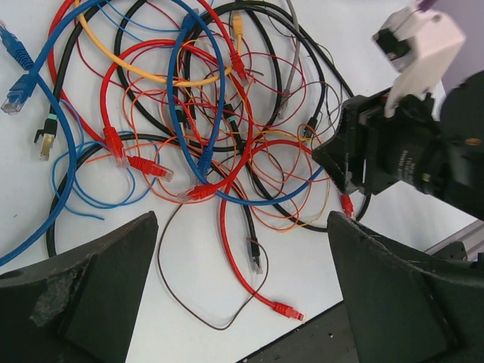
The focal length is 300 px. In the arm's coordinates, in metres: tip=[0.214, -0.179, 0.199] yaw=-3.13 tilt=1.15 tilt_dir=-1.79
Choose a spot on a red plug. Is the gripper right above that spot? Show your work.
Red plug: at (141, 164)
Going straight down, the gripper lands at: (161, 235)
Gap right in the image ≈ -0.029 m
Gap up in the image ≈ 0.067 m
Image right, in the arm's axes = (cos(yaw), sin(yaw)) = (cos(-3.13), sin(-3.13)) = (-1.000, -0.012)
Image up, in the arm's axes = (-sin(yaw), cos(yaw)) = (0.012, -1.000)
Move = gap right * image right + gap up * image up = -0.029 * (-1.000, -0.012) + 0.067 * (0.012, -1.000) = (0.030, -0.067) m
Goal = tip + move = (0.214, -0.179) + (0.030, -0.067) = (0.244, -0.246) m
Length of the move = sqrt(0.030^2 + (-0.067)^2) = 0.073 m
Lined up (within 0.02 m)? 0.073 >= 0.02, so no
